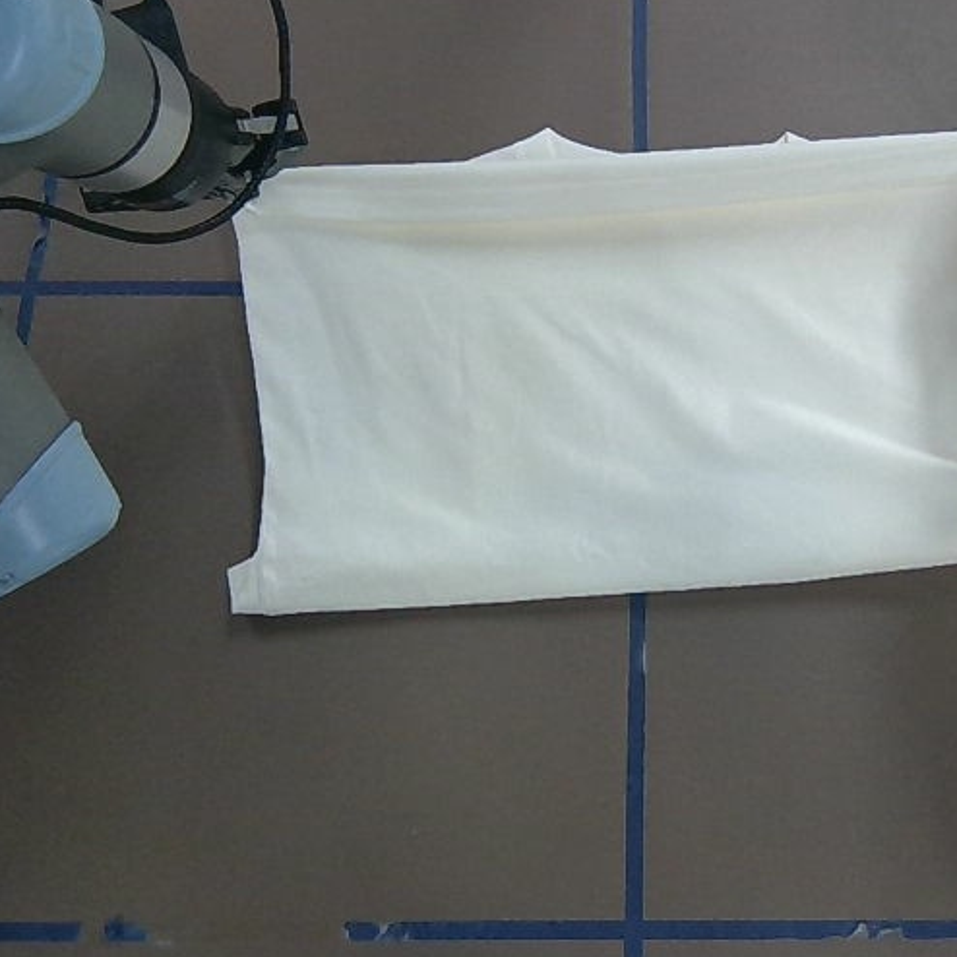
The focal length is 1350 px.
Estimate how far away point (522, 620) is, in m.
0.821
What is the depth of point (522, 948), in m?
0.758
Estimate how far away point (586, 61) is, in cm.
96.9
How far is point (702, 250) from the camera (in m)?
0.862
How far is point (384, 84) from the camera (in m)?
0.956
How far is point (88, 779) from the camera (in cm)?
78.5
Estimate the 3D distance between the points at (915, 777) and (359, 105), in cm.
58.3
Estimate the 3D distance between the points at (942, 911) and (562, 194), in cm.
47.7
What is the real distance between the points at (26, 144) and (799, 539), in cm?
46.6
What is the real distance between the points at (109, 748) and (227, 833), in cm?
8.9
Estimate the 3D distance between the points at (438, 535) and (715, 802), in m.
0.227
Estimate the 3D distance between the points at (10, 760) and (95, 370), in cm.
24.6
